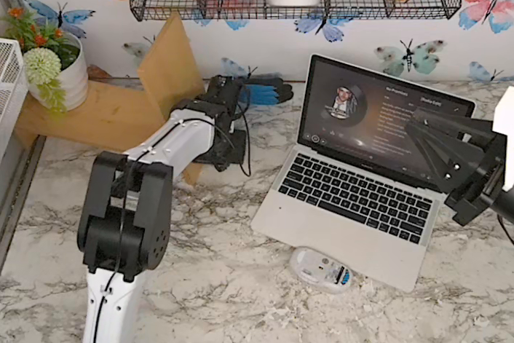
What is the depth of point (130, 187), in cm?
66.8
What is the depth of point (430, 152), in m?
0.539
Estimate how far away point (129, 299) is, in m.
0.639
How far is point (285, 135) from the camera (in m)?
1.141
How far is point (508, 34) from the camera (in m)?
1.160
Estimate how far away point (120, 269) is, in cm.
63.7
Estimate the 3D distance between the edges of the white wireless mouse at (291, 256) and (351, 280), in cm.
10.8
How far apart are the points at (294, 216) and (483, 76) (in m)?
0.567
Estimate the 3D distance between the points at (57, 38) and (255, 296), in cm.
58.9
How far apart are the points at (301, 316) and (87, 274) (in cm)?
38.9
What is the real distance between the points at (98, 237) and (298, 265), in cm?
38.3
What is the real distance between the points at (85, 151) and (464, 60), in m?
0.827
